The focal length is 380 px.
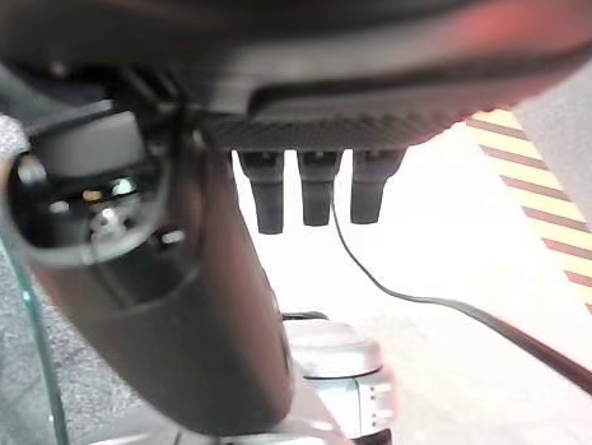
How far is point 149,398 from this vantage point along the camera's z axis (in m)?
0.075

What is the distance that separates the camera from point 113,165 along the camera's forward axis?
0.179ft

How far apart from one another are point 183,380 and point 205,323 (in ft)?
0.050

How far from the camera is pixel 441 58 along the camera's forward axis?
0.052m

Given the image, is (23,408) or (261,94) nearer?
(261,94)

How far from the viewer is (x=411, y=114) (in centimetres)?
6.5

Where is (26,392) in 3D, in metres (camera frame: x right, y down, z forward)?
(-0.458, 0.286, 0.603)

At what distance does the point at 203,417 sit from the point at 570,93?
72.6cm

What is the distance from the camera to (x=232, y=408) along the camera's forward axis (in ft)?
0.274

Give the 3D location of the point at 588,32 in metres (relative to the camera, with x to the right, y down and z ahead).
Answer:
(0.038, -0.024, 0.053)

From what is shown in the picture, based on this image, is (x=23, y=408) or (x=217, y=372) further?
(x=23, y=408)

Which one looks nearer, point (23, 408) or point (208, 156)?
point (208, 156)

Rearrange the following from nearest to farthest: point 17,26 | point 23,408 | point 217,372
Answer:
1. point 17,26
2. point 217,372
3. point 23,408

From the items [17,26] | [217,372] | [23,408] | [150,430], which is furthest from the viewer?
[23,408]

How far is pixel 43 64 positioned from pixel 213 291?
0.131ft

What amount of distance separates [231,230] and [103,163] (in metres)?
0.024

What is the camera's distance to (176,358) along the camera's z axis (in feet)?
0.223

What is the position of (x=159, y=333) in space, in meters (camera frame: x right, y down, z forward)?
(-0.024, 0.019, 0.063)

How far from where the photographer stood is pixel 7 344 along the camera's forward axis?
62.1 cm

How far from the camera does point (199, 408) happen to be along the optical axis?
8.0 cm

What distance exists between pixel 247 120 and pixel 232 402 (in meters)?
0.060

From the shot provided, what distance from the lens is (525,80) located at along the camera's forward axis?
58 millimetres

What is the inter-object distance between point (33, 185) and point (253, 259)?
0.132ft
